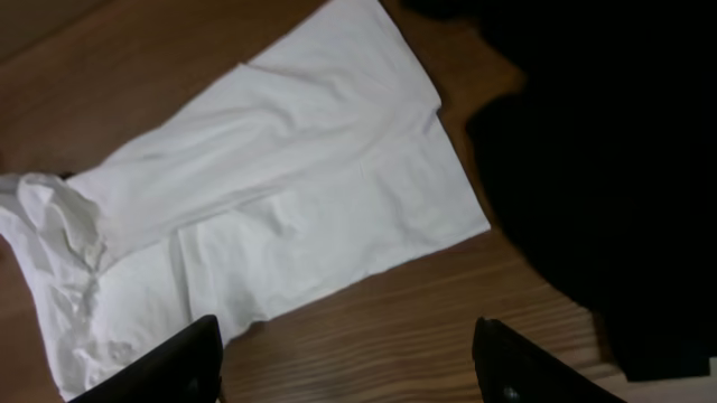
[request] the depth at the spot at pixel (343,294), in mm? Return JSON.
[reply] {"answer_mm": 438}
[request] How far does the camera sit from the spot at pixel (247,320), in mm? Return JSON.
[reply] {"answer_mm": 465}
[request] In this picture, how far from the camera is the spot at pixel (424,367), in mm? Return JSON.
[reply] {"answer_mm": 416}
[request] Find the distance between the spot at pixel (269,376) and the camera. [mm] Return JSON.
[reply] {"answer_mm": 458}
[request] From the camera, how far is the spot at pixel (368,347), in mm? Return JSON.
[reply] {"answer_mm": 431}
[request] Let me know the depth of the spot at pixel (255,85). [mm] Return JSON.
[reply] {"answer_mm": 466}
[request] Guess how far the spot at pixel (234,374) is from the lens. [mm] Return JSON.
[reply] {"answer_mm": 468}
